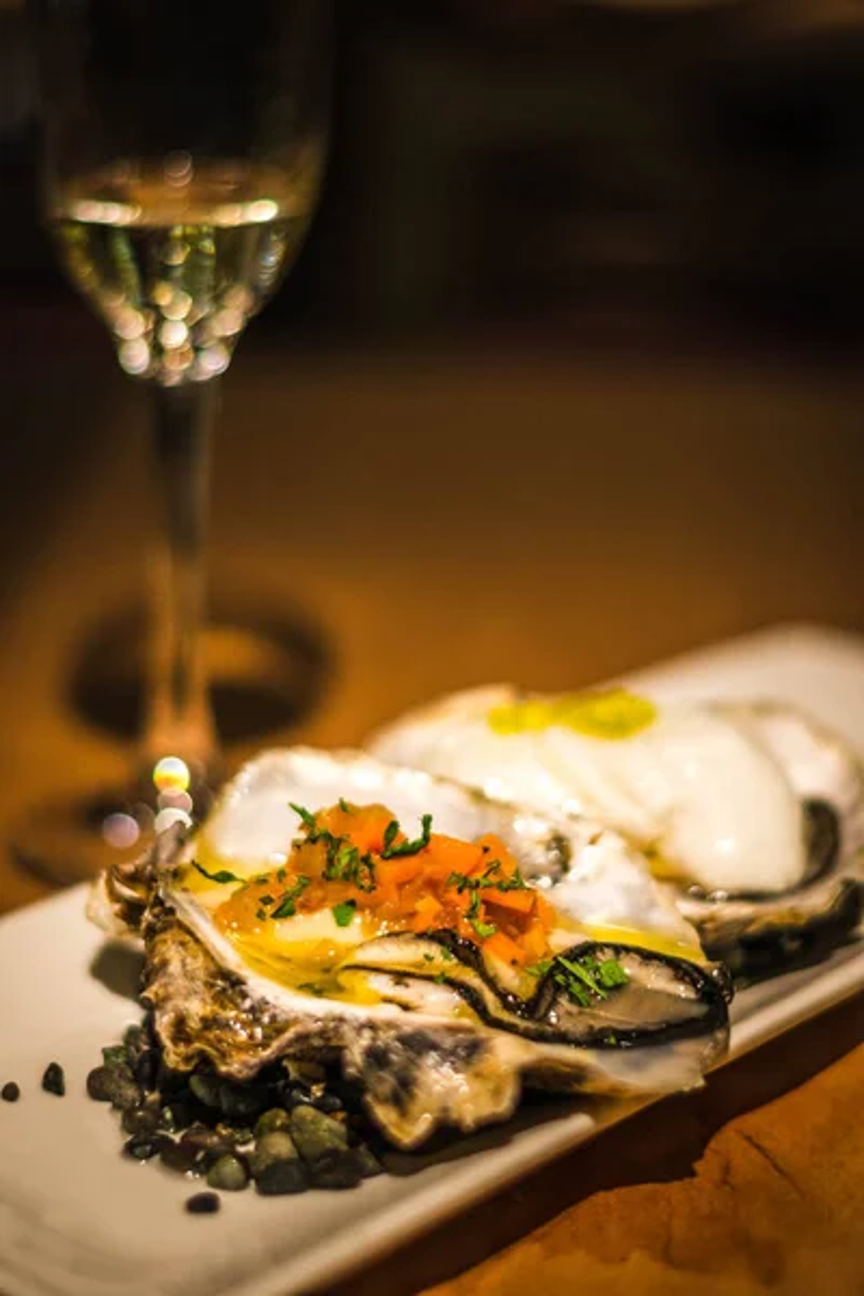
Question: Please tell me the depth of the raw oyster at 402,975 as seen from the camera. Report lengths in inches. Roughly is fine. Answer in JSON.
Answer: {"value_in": 15}

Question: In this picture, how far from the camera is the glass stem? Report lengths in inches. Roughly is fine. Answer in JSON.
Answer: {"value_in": 20}

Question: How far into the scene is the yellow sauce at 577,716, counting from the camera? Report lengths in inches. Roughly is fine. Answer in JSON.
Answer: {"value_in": 18}

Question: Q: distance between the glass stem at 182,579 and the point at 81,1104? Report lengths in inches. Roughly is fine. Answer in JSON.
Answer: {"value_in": 6}

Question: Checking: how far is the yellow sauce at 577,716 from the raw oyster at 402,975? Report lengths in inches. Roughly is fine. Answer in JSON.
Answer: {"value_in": 4}

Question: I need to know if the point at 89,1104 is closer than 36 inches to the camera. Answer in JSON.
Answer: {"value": true}

